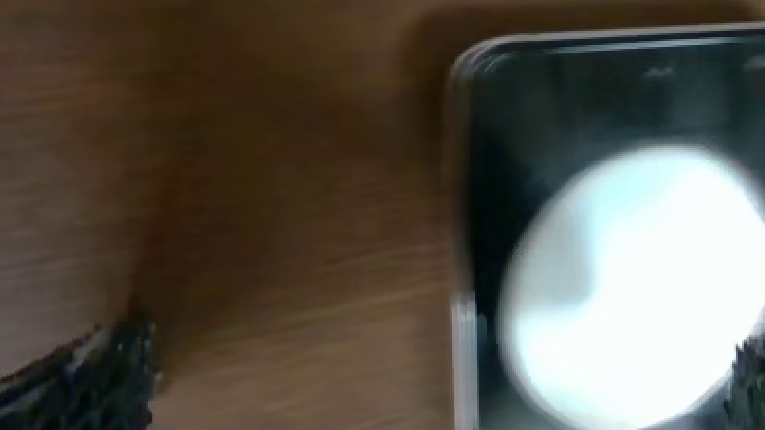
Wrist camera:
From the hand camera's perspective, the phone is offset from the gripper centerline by 35mm up.
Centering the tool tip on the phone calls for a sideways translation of 19mm right.
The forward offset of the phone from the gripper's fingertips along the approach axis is 23mm.
